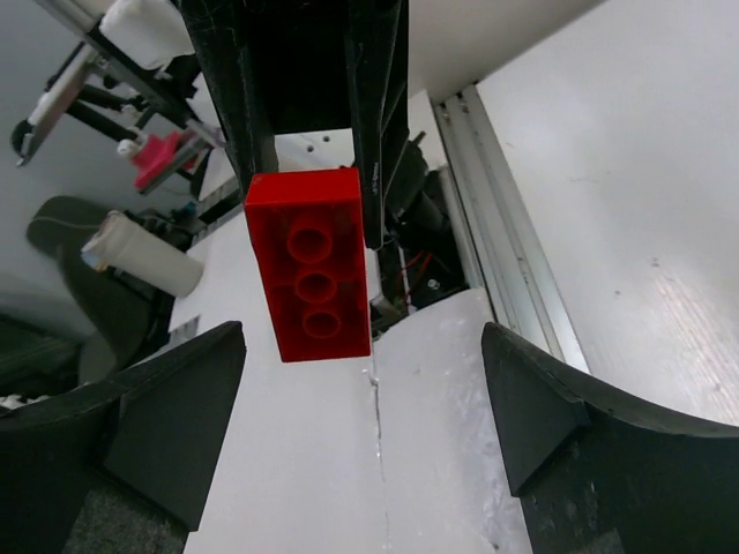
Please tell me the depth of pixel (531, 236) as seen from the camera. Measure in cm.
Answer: 48.1
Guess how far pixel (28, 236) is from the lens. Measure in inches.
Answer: 97.3
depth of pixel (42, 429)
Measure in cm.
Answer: 6.1
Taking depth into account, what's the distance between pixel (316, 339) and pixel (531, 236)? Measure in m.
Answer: 0.379
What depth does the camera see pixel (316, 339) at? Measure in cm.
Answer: 15.6
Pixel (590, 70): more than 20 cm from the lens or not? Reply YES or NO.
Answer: YES
